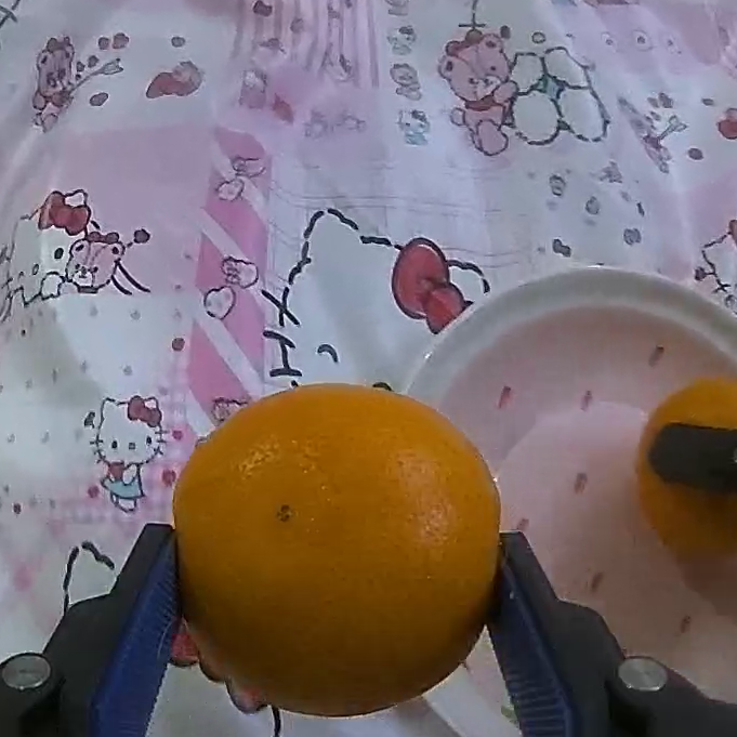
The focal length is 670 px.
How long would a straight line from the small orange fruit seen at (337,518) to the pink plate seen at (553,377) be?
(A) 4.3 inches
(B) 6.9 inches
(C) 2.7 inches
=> B
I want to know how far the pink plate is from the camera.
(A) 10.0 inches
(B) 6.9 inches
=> A
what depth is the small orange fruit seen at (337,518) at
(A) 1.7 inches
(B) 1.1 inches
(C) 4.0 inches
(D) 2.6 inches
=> C
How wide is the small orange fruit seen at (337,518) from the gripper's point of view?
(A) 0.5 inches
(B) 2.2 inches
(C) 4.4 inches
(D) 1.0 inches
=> B
